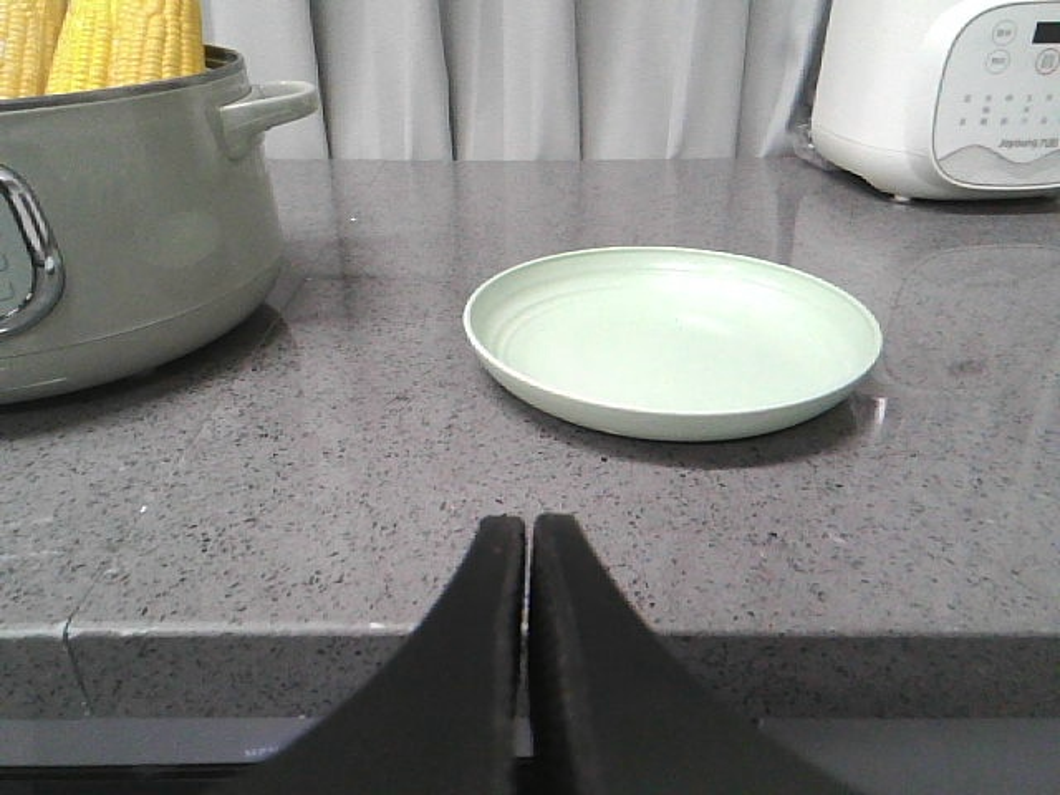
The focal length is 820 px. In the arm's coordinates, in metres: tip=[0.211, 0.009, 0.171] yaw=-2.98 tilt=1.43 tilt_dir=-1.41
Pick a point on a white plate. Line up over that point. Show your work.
White plate: at (646, 343)
Going straight down, the gripper lands: below the picture
Offset right in the picture ≈ 0.062 m
Offset up in the picture ≈ 0.286 m
Picture right, in the arm's axes = (cos(yaw), sin(yaw)) = (cos(-2.98), sin(-2.98)) = (-0.987, -0.161)
Picture up, in the arm's axes = (-sin(yaw), cos(yaw)) = (0.161, -0.987)
Move = offset right × picture right + offset up × picture up = 0.062 × (-0.987, -0.161) + 0.286 × (0.161, -0.987) = (-0.015, -0.292) m
Goal = tip + move = (0.211, 0.009) + (-0.015, -0.292) = (0.196, -0.283) m
Distance to move = √((-0.015)² + (-0.292)²) = 0.292 m
Lined up already (within 0.02 m)? 0.292 ≥ 0.02, so no
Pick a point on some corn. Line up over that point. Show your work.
Corn: at (116, 42)
Going straight down, the gripper lands: below the picture
Offset right in the picture ≈ -0.211 m
Offset up in the picture ≈ 0.368 m
Picture right, in the arm's axes = (cos(yaw), sin(yaw)) = (cos(-2.98), sin(-2.98)) = (-0.987, -0.161)
Picture up, in the arm's axes = (-sin(yaw), cos(yaw)) = (0.161, -0.987)
Move = offset right × picture right + offset up × picture up = -0.211 × (-0.987, -0.161) + 0.368 × (0.161, -0.987) = (0.268, -0.329) m
Goal = tip + move = (0.211, 0.009) + (0.268, -0.329) = (0.479, -0.320) m
Distance to move = √(0.268² + (-0.329)²) = 0.424 m
Lined up already (within 0.02 m)? 0.424 ≥ 0.02, so no
